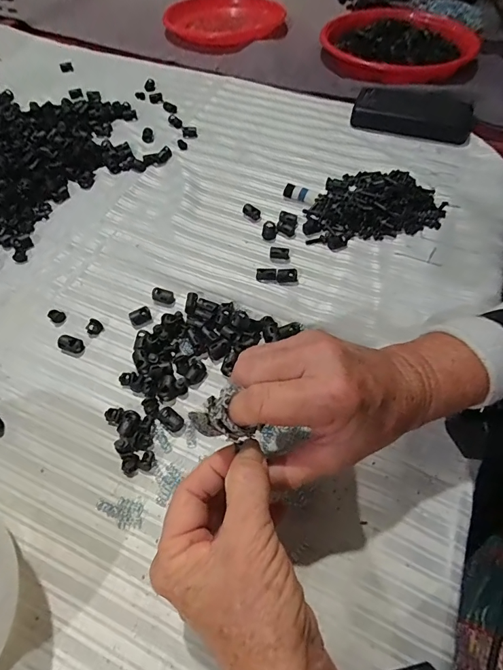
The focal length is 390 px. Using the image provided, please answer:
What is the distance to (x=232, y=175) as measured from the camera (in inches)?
19.48

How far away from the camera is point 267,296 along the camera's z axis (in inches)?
14.69

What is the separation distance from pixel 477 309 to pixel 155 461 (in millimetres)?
309

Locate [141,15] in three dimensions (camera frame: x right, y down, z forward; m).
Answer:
(-0.221, -0.636, 0.814)

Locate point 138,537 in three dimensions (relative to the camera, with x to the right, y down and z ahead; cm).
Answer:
(-7.7, 13.8, 25.6)

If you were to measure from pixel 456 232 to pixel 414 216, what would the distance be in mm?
45

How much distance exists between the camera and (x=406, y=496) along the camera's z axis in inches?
10.69

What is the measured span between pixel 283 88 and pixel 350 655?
2.196ft

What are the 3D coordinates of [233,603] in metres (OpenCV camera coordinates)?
(-0.008, 0.115, 0.160)

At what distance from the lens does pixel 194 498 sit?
0.205 meters

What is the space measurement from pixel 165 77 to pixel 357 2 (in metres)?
0.362

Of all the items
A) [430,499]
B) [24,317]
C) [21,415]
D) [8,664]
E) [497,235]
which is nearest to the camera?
[8,664]

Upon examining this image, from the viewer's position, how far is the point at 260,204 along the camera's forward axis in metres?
0.460

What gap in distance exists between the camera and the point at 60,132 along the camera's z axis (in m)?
0.496

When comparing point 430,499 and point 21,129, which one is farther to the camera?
point 21,129

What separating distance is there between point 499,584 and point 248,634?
0.896 feet

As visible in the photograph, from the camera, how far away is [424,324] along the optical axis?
1.155ft

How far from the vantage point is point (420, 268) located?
1.307 ft

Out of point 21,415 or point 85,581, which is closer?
point 85,581

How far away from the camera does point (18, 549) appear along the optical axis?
248mm

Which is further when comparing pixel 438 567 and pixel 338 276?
pixel 338 276

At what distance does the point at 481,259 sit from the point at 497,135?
20.7cm

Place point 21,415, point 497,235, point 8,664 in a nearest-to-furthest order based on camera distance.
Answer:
point 8,664
point 21,415
point 497,235
